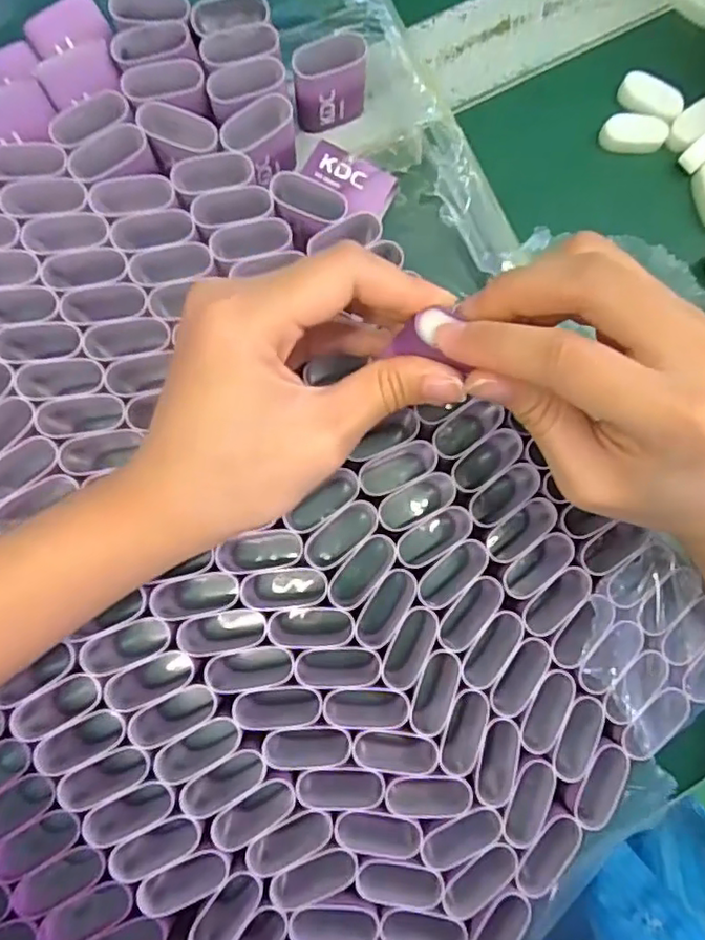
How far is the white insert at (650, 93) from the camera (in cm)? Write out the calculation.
Endpoints: (618, 88), (684, 105)
Real size ≈ 3.6 cm
Size in pixels = √((684 − 618)² + (105 − 88)²) = 68 px
Focal length ≈ 660 px
Depth = focal length × real size / size in pixels = 660 × 3.6 / 68 = 34.9 cm
